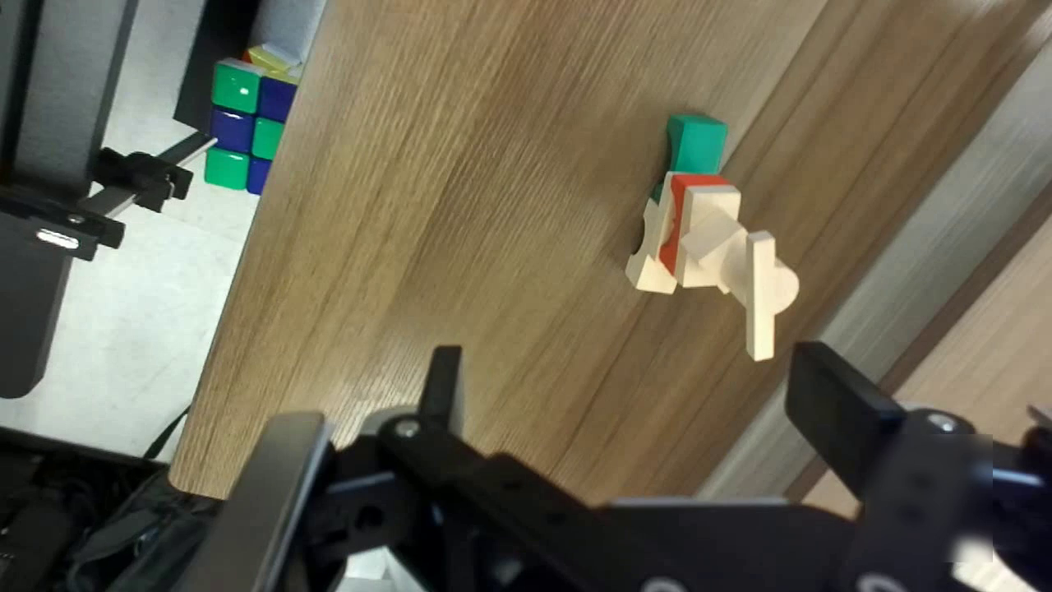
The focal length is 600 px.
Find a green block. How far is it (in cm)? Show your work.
Pixel: (697, 144)
Edges: (667, 143), (724, 145)
Span in pixels = √((724 − 667)² + (145 − 143)²) = 57 px
Physical span ≈ 3.6 cm
Depth = focal length × physical span / span in pixels = 600 × 3.6 / 57 = 37.9 cm
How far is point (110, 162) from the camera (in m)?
0.389
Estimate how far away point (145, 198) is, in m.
0.404
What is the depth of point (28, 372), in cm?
40.3
